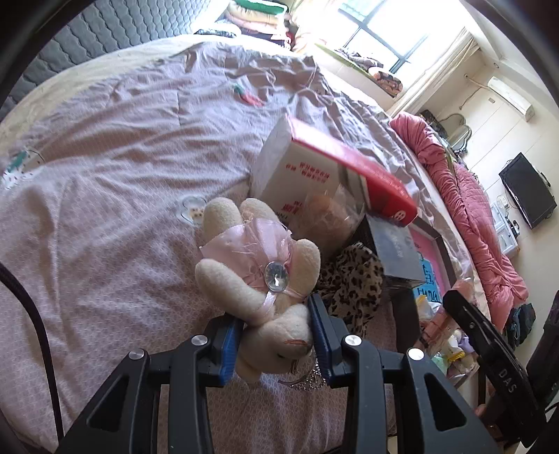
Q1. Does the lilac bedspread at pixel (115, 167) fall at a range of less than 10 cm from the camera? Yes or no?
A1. no

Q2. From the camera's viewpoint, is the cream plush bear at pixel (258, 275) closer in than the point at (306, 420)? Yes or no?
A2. yes

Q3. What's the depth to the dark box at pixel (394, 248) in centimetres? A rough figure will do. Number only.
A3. 18

